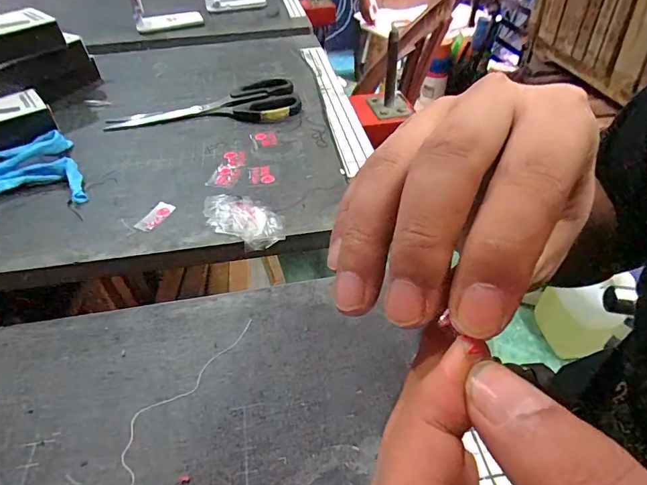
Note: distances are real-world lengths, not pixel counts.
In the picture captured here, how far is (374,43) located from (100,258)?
227.5cm

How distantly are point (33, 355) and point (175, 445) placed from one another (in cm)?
10.7

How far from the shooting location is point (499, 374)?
3.99 inches

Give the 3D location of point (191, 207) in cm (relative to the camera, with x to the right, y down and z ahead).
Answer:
(-10.4, -2.8, 31.9)

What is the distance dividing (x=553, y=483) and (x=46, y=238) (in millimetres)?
335

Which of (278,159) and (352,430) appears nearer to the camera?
(352,430)

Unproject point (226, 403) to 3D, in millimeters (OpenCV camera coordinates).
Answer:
(-49, 81, 205)

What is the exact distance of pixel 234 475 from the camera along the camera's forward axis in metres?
0.182

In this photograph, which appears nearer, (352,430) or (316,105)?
(352,430)

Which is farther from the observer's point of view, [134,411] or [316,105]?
[316,105]

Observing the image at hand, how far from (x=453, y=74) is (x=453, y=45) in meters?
0.117

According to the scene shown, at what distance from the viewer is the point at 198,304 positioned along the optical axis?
25.1 centimetres

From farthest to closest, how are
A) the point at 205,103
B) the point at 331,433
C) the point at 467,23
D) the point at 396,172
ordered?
the point at 467,23
the point at 205,103
the point at 331,433
the point at 396,172

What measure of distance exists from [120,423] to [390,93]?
16.76 inches

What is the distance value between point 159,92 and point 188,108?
8.0 centimetres

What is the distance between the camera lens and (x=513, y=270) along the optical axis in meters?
0.102

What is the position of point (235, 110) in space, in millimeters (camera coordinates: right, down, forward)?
(-93, -139, 424)

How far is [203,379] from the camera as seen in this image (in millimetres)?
215

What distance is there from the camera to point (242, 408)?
204 millimetres

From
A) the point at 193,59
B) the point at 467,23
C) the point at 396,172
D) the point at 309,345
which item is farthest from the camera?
the point at 467,23

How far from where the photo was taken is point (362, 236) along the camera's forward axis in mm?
133

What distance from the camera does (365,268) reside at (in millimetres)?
131

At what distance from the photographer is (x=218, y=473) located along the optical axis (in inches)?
7.18
